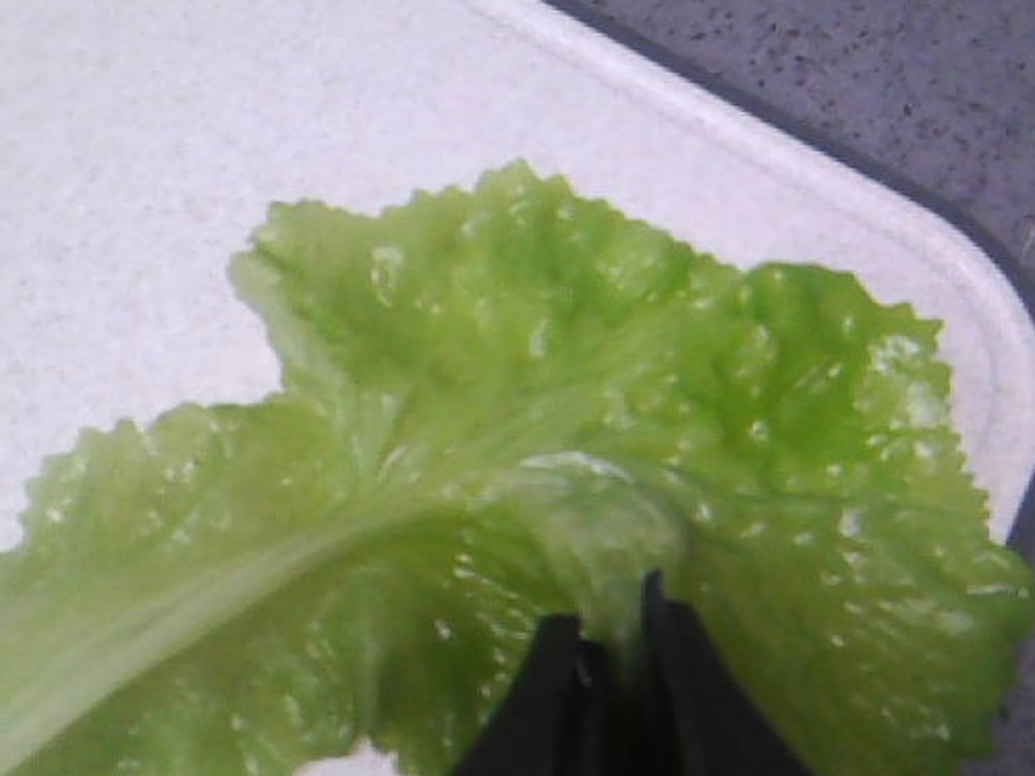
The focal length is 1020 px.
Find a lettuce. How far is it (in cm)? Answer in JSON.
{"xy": [536, 405], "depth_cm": 15.2}
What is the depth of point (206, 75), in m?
0.188
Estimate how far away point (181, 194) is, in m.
0.177
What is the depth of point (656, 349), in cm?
16.0
